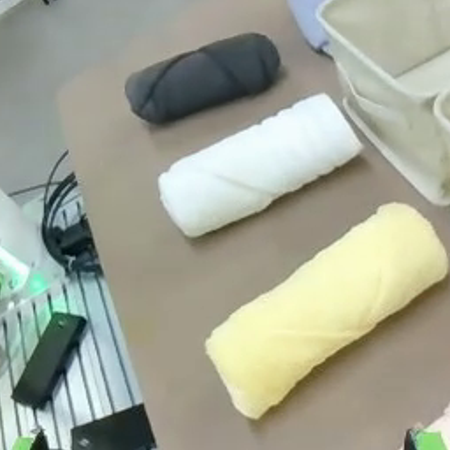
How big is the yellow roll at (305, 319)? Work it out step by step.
Actual span ≈ 21.9 cm
Endpoints: (224, 382), (431, 225)
Span in pixels = sqrt((431 - 224)^2 + (382 - 225)^2) = 260 px
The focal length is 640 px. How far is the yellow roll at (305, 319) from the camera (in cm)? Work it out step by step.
Depth = focal length * actual span / span in pixels = 640 * 21.9 / 260 = 53.9 cm
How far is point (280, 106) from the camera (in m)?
0.798
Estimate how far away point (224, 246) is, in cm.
69.7
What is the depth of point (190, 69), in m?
0.812
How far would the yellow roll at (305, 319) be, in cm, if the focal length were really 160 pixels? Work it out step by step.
Depth = focal length * actual span / span in pixels = 160 * 21.9 / 260 = 13.5 cm
